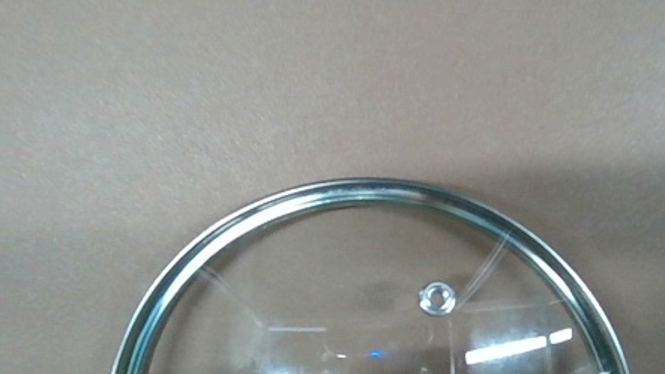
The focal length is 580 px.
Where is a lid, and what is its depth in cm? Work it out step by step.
Pixel: (401, 295)
Endpoints: (127, 332), (627, 371)
Apparent span = sqrt((627 - 127)^2 + (371 - 332)^2) = 502 px
Physical span: about 16.6 cm
Depth = focal length * physical span / apparent span = 580 * 16.6 / 502 = 19.2 cm
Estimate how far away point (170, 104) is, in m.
0.195
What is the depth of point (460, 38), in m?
0.189
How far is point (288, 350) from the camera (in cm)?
19.9
